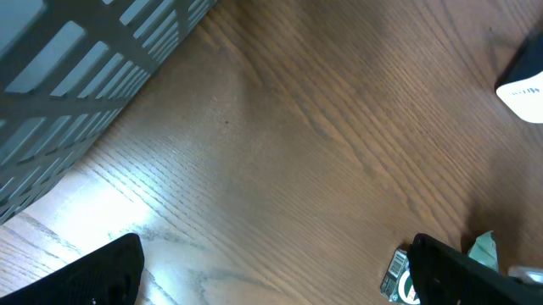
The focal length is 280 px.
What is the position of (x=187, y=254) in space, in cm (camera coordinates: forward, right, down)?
(30.3, -9.6, 11.2)

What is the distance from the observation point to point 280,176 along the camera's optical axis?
0.317 meters

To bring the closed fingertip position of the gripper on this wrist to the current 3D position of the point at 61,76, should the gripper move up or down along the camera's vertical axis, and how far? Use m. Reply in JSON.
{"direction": "up", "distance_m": 0.065}

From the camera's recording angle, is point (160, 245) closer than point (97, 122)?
No

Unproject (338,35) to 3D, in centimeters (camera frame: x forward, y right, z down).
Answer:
(31.3, 7.5, -13.5)

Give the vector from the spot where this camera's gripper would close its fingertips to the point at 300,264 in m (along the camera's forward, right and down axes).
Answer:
(0.242, 0.034, 0.103)

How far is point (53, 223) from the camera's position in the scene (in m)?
0.268

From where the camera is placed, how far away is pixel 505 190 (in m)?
0.401

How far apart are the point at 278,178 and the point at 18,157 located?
0.746ft

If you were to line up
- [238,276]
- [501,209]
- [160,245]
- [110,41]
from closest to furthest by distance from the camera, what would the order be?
[110,41]
[160,245]
[238,276]
[501,209]

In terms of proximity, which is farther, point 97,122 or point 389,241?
point 389,241

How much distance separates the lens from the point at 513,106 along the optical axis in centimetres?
37.4

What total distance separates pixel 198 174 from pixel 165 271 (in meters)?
0.113

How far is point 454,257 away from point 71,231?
32.4cm

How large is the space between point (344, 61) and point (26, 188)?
1.025 ft

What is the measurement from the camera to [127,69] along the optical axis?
18.3cm

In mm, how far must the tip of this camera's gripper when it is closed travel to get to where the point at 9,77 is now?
100

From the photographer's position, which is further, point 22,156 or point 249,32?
point 249,32

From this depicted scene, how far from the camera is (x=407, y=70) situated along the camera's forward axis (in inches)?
13.37

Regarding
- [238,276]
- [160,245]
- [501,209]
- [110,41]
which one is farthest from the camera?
[501,209]

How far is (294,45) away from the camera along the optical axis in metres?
0.303

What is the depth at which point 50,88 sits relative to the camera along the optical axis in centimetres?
11.1

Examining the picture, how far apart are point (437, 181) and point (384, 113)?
12.6cm

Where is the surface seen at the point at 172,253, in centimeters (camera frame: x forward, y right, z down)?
(29.9, -11.0, 11.0)

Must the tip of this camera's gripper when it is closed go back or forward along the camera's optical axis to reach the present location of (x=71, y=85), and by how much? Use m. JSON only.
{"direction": "forward", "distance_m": 0.031}

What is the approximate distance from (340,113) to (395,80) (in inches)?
3.30

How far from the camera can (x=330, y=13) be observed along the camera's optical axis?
1.011ft
